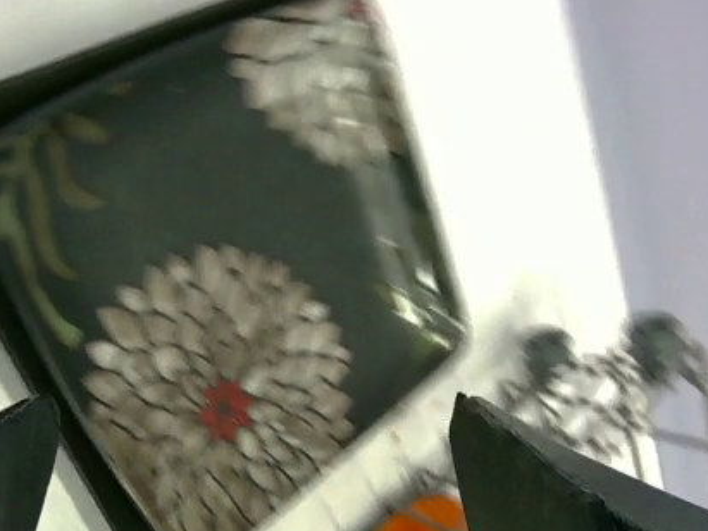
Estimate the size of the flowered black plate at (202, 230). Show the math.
Physical size ≈ 20.1 cm
Opposite edges: (113, 46), (345, 445)
Apparent size = √((345 − 113)² + (445 − 46)²) = 462 px
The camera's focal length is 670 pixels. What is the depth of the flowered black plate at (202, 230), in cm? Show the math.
Distance from the camera = focal length × physical size ÷ apparent size = 670 × 20.1 ÷ 462 = 29.1 cm
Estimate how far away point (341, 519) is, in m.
0.37
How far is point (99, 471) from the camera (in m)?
0.26
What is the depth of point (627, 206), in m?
0.49
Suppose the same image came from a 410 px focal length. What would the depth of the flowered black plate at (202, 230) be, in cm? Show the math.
Distance from the camera = focal length × physical size ÷ apparent size = 410 × 20.1 ÷ 462 = 17.8 cm
